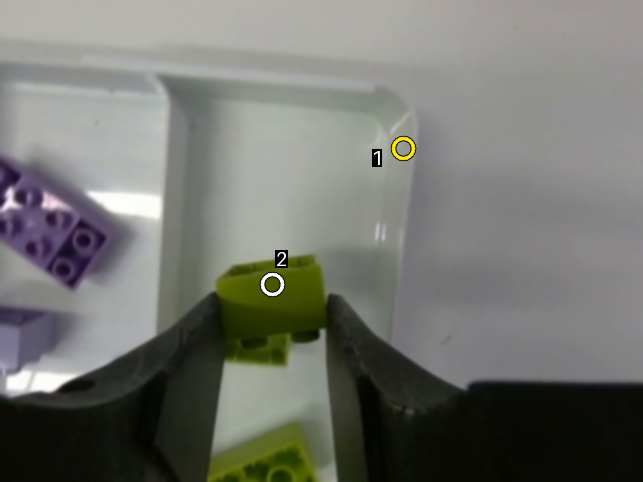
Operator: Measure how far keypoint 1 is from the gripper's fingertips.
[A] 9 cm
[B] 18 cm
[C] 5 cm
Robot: A
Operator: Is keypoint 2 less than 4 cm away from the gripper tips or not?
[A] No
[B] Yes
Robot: B
